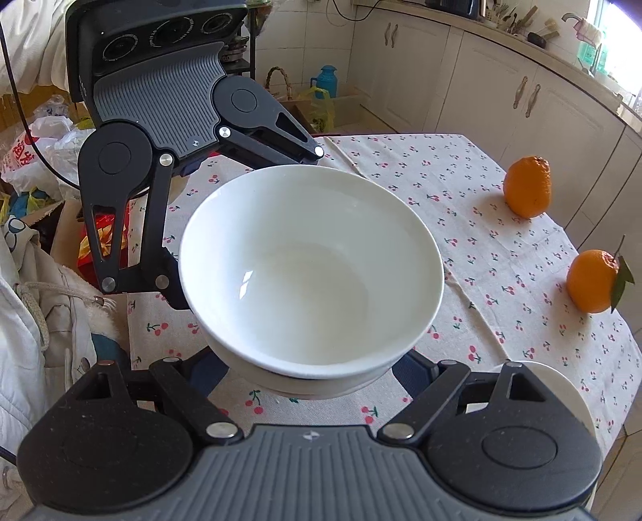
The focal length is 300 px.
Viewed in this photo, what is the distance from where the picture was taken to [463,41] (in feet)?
2.678

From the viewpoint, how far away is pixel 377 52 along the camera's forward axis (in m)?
1.305

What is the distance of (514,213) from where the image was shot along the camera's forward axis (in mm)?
365

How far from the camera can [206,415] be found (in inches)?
2.40

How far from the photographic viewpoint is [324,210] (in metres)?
0.148

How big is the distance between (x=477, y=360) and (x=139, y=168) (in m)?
0.284

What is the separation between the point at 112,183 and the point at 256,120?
0.092 meters

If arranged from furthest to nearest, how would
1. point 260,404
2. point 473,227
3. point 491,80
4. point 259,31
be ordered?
point 259,31 → point 491,80 → point 473,227 → point 260,404

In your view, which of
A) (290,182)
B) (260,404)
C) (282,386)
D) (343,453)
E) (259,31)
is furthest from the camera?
(259,31)

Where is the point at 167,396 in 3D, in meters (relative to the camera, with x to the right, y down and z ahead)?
(-0.038, 0.032, 0.069)

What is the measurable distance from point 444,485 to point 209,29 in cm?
19.3

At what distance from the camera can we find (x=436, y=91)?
1.087 meters

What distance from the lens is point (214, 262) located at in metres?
0.121

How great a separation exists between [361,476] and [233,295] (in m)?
0.101

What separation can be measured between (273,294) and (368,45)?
184.5 centimetres

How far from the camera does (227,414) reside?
7.34 inches

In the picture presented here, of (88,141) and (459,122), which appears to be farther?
(459,122)

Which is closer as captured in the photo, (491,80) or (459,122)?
(491,80)

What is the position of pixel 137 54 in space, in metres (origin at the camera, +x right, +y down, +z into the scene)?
(-0.082, -0.105, 0.094)

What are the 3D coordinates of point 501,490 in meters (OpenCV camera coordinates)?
(0.033, 0.037, 0.033)

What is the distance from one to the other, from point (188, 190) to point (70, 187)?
24.05 inches

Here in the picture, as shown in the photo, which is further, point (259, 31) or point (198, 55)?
point (259, 31)

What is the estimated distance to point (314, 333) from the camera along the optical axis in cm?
13.3
